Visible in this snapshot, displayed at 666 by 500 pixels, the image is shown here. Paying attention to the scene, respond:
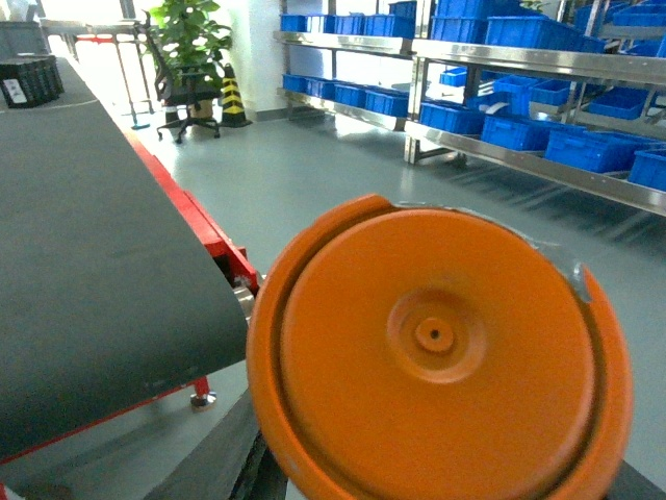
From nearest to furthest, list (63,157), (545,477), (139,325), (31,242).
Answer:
(545,477)
(139,325)
(31,242)
(63,157)

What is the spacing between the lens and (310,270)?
0.067 m

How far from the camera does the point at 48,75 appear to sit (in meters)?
1.431

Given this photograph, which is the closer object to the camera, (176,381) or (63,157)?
(176,381)

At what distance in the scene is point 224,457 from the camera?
65mm

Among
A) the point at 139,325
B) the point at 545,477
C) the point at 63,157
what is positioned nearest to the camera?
the point at 545,477

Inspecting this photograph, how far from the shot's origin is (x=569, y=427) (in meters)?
0.064

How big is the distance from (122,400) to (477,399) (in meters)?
0.436

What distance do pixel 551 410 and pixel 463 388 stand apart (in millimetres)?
14

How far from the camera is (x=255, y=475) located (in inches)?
2.70

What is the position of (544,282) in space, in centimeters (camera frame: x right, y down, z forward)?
(3.2, 0.4, 6.6)

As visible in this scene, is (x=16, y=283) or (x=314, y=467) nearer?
(x=314, y=467)

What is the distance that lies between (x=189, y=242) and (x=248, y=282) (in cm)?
12.1

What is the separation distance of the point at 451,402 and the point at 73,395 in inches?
16.88

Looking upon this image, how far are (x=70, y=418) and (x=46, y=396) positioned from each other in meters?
0.030

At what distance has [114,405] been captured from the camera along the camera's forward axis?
0.409m

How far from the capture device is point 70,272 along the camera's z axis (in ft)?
1.698

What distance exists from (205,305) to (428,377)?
440 mm

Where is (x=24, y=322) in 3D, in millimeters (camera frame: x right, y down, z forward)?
(-328, 65, 430)

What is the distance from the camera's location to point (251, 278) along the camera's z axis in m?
0.535

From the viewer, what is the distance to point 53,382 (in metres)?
0.381

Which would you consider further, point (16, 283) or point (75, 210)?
point (75, 210)

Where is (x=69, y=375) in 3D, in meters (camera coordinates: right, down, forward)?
(-0.255, 0.109, 0.389)
